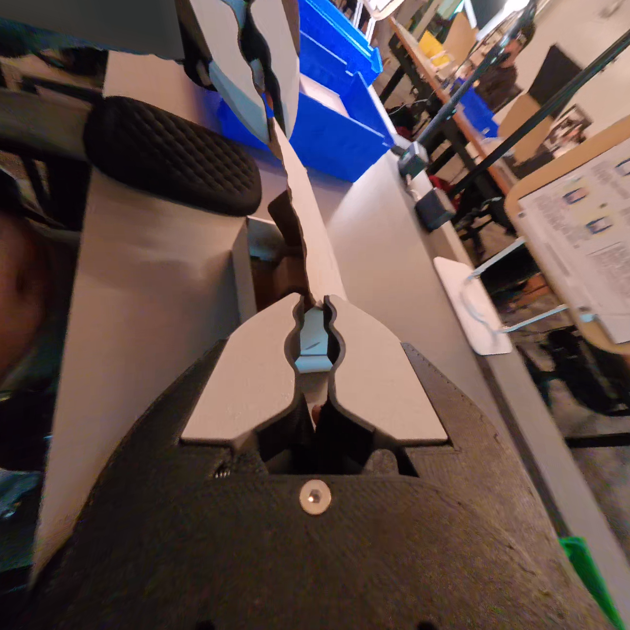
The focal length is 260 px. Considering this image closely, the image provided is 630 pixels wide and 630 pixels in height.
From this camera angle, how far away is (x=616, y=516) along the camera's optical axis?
1947 mm

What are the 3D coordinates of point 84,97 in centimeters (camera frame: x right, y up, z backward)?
(-86.6, 81.8, -99.4)

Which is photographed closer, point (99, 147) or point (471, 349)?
point (99, 147)

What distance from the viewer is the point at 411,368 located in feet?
0.28

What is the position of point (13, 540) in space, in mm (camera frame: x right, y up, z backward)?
(-249, -186, -218)

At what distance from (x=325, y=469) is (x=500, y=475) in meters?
0.20

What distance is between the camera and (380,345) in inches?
3.70

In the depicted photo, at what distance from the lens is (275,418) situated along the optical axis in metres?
0.07

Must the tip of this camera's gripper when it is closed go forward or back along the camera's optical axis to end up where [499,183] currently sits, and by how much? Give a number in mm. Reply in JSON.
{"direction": "forward", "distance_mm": 1423}

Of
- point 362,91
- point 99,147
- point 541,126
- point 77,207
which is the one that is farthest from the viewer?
point 541,126

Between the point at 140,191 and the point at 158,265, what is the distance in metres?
0.09

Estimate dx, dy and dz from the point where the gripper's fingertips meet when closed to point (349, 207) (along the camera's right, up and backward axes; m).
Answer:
(0.064, 0.190, -0.343)

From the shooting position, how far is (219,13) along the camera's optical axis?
175 millimetres

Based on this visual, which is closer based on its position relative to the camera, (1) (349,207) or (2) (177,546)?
(2) (177,546)

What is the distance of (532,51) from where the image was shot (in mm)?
3782

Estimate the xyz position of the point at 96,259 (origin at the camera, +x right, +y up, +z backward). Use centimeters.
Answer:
(-18.9, 4.8, -22.9)

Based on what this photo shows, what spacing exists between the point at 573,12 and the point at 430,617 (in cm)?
639.4

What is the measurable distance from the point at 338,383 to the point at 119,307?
0.738ft

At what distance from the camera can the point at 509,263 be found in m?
1.84

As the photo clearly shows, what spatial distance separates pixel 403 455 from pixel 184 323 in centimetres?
23.2

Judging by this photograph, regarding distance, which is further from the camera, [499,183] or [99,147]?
[499,183]

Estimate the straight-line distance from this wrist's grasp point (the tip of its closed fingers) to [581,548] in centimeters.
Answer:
33.9

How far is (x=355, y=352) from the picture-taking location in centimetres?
9.0

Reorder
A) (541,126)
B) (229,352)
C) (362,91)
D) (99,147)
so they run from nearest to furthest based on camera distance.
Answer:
(229,352) → (99,147) → (362,91) → (541,126)

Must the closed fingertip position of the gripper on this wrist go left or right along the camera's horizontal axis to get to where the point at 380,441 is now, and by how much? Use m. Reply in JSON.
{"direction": "right", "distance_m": 0.016}

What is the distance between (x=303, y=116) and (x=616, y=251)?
0.51 metres

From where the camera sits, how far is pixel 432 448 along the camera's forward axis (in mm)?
63
